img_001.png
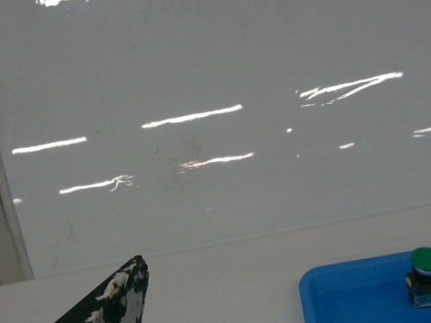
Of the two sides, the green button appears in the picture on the right.
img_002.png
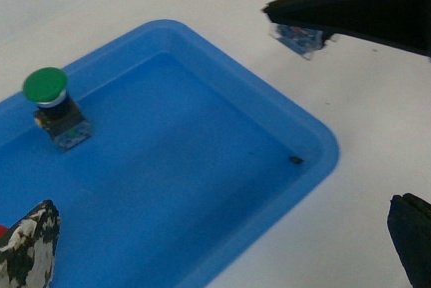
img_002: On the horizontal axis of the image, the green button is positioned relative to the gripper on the left.
